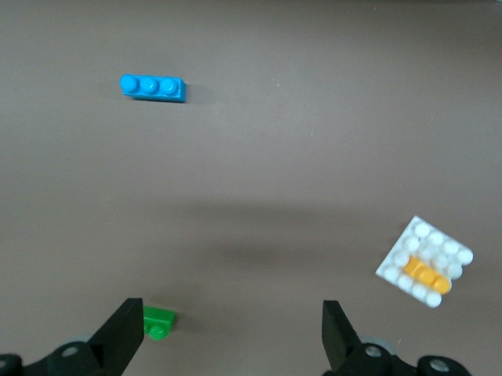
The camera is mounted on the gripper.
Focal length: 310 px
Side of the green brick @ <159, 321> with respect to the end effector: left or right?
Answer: left
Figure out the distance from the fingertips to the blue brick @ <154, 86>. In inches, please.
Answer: 16.2
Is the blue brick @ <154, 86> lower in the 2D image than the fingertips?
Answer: no
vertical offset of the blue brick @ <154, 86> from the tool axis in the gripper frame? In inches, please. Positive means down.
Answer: -7.9
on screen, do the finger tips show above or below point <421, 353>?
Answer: above
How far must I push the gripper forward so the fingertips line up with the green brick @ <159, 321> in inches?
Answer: 14.4
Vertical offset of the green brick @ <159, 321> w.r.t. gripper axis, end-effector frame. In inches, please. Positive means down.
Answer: 8.1
